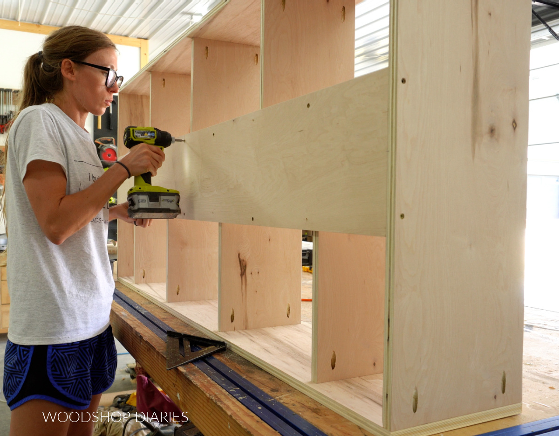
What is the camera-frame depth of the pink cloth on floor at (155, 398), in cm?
228.3
